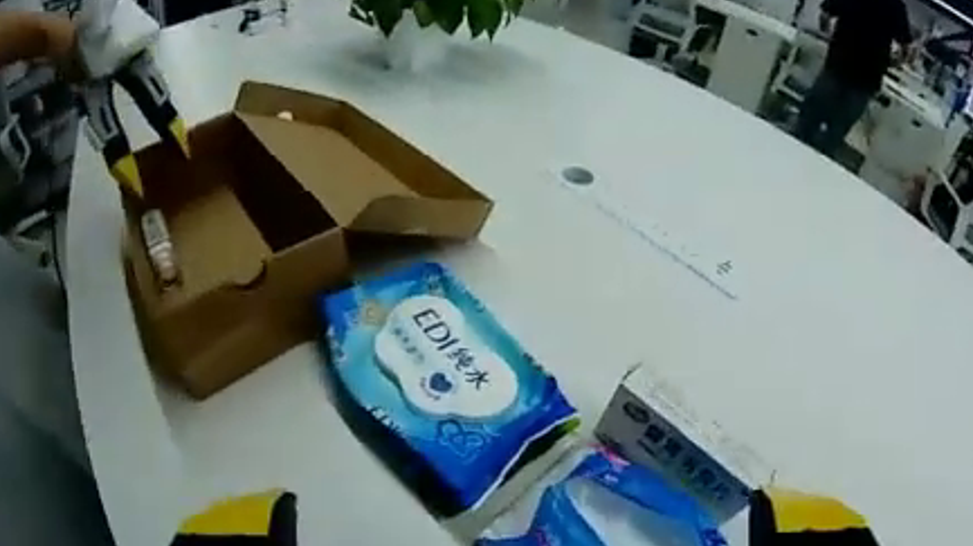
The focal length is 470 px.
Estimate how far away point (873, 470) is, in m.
0.32
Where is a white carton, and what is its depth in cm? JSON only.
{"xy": [650, 428], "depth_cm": 28.4}
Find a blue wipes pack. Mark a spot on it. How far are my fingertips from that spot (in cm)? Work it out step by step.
Where the fingertips would meet: pixel (560, 483), depth ≈ 12.8 cm
Blue wipes pack: pixel (441, 387), depth ≈ 29.7 cm
Forward = object depth − fingertip depth = 29.7 − 12.8 = 16.9 cm
Right of the fingertips ≈ -6.2 cm
Down from the fingertips ≈ 0.7 cm
Straight-line distance = √(forward² + right² + down²) = √(16.9² + (-6.2)² + 0.7²) = 18.0 cm
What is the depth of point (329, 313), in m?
0.32
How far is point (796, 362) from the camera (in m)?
0.40
